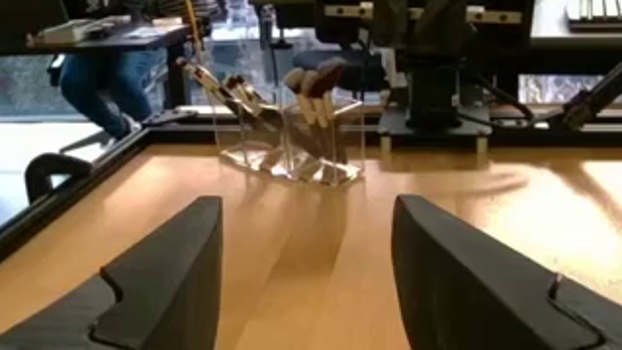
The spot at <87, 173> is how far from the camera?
Around 67.6 cm.
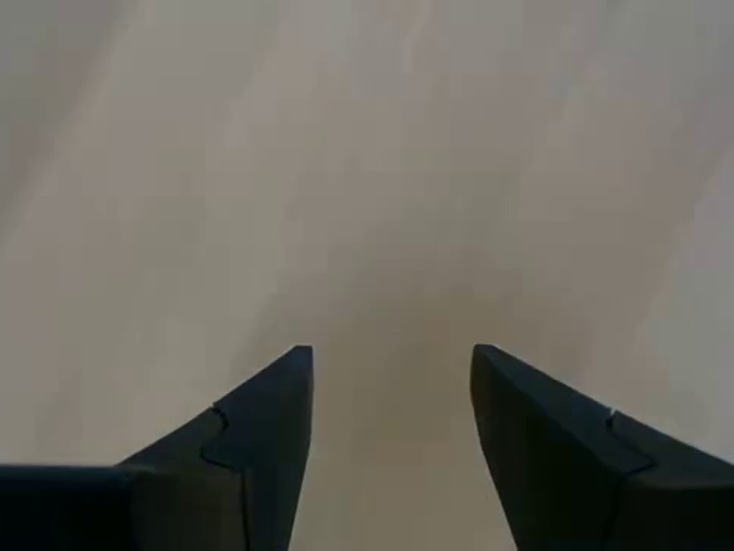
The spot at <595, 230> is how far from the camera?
Around 16.0 cm.
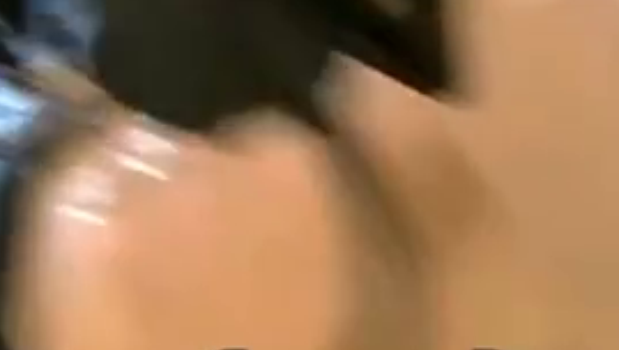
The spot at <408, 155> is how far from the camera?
Around 34.0 cm.
